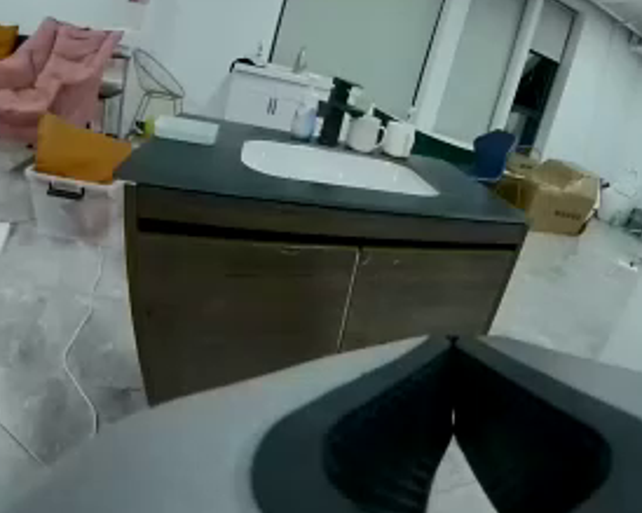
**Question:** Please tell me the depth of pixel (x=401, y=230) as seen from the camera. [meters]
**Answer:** 0.644 m

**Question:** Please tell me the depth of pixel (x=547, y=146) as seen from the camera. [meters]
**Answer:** 3.688 m

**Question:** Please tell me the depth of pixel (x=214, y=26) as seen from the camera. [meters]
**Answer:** 2.750 m

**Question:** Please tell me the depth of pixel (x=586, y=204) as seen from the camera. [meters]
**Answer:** 2.610 m

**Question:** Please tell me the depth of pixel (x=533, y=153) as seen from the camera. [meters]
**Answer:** 3.725 m

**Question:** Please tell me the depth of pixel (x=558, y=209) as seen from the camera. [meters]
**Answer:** 2.653 m

